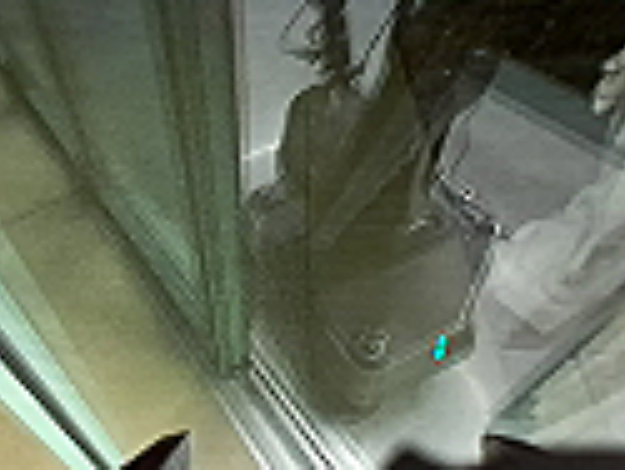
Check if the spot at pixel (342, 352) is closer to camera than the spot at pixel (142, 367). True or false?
true

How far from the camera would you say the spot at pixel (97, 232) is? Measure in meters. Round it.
1.4 meters

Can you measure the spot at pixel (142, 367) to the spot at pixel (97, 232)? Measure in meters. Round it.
0.5 meters

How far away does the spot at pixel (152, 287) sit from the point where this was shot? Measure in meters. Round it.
1.3 meters

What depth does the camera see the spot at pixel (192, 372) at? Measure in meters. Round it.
1.2 meters

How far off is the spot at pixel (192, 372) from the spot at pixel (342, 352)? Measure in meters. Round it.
0.5 meters

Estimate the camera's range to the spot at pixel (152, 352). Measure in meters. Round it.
1.2 meters

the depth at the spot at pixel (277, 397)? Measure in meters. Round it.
1.1 meters

